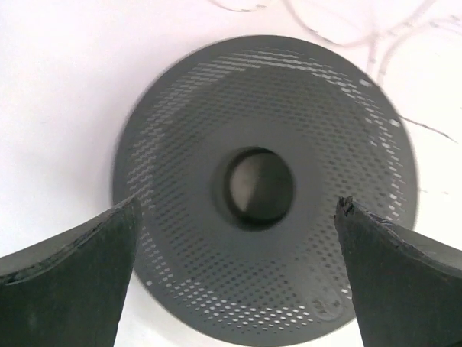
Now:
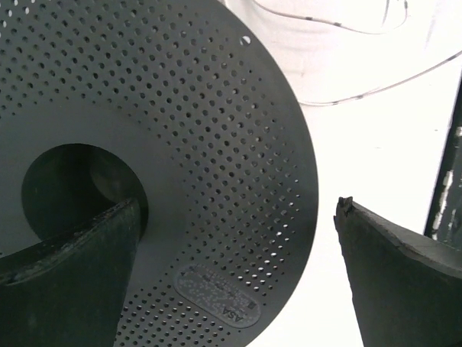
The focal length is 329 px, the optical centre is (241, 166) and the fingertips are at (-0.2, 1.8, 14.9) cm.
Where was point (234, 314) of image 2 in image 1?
[320, 306]
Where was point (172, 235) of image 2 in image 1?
[300, 228]
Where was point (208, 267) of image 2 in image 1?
[316, 261]
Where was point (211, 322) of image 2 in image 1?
[301, 307]
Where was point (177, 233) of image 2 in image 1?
[304, 227]
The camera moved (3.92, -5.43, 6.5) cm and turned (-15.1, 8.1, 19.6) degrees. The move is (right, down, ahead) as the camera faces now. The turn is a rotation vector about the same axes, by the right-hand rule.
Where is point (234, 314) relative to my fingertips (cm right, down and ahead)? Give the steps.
In image 1: (320, 306)
Lens distortion: small
With the camera's turn undone = (320, 306) rotated by (15.1, -8.1, -19.6) degrees = (294, 188)
Parallax in y = 188 - 314 = -126 px
Pixels from centre = 188 - 166 = 22 px
Depth = (focal length * move down - pixels from centre * move ahead) / parallax = (329 * (-5.43) - 22 * 6.5) / (-126) = (-1786.47 - 143) / (-126) = -1929.47 / (-126) = 15.3 cm
Right of the camera = (x - centre x) * depth / focal length = (234 - 241) * 15.3 / 329 = -0.3 cm
Down from the camera = (y - centre y) * depth / focal length = (314 - 166) * 15.3 / 329 = 6.9 cm
Offset = (right, down, depth) - fingertips = (-0.3, 6.9, 15.3) - (-0.2, 1.8, 14.9) = (-0.1, 5.1, 0.4) cm
Is that point where the fingertips would close? no
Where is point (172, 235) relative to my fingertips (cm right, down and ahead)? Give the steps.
In image 1: (300, 228)
Lens distortion: small
With the camera's turn undone = (300, 228) rotated by (15.1, -8.1, -19.6) degrees = (256, 127)
Parallax in y = 127 - 235 = -108 px
Pixels from centre = 127 - 166 = -39 px
Depth = (focal length * move down - pixels from centre * move ahead) / parallax = (329 * (-5.43) - (-39) * 6.5) / (-108) = (-1786.47 - (-253.5)) / (-108) = -1532.97 / (-108) = 14.2 cm
Right of the camera = (x - centre x) * depth / focal length = (172 - 241) * 14.2 / 329 = -3.0 cm
Down from the camera = (y - centre y) * depth / focal length = (235 - 166) * 14.2 / 329 = 3.0 cm
Offset = (right, down, depth) - fingertips = (-3.0, 3.0, 14.2) - (-0.2, 1.8, 14.9) = (-2.8, 1.2, -0.7) cm
Is that point where the fingertips would close? maybe
